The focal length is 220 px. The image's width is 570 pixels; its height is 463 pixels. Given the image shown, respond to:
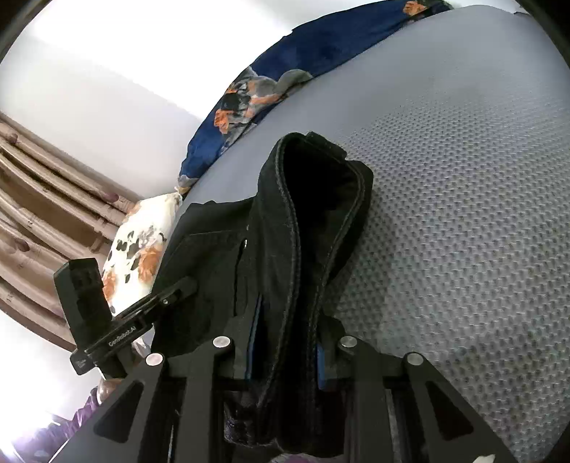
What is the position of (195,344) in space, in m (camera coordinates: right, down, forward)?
(-0.087, 0.108, 0.183)

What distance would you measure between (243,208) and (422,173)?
0.551ft

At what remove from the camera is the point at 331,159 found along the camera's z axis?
4.51 inches

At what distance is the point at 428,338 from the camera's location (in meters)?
0.09

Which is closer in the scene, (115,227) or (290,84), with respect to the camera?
(290,84)

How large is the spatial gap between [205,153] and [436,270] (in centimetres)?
67.9

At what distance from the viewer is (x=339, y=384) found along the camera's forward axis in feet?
0.20

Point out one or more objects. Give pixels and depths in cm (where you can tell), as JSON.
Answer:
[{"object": "pants", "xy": [306, 213]}, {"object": "floral pillow", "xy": [139, 250], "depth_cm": 73.7}]

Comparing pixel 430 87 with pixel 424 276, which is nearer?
pixel 424 276

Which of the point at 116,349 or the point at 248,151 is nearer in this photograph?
the point at 116,349

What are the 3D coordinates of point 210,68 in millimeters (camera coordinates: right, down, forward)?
(-204, -454, 473)

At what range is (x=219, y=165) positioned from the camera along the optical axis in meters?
0.62

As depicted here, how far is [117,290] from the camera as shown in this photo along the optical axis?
2.191 feet

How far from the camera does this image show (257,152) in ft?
1.36

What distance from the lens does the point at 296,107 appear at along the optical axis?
38.4 centimetres

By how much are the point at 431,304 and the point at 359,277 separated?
0.176 ft

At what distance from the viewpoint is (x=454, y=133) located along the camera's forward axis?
124 millimetres

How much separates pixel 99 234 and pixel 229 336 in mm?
1249
